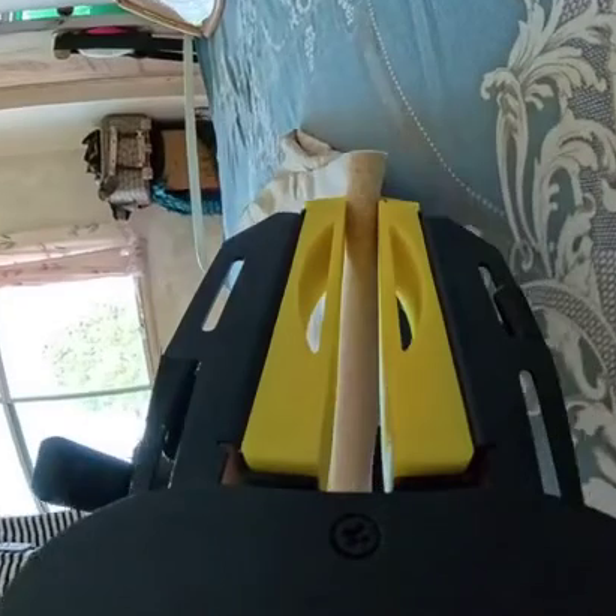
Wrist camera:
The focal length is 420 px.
> Say whether point 74,222 is located less than 1.5 m from the camera that shot this. (Y/N)
N
> How do point 92,164 and point 444,23 compare, which is closer to the camera? Tell me briefly.
Point 444,23 is the nearer one.
> What depth would a depth sensor at the camera report for point 54,358? Report lengths in meters. Tell me briefly.
The camera is 3.14 m from point 54,358.
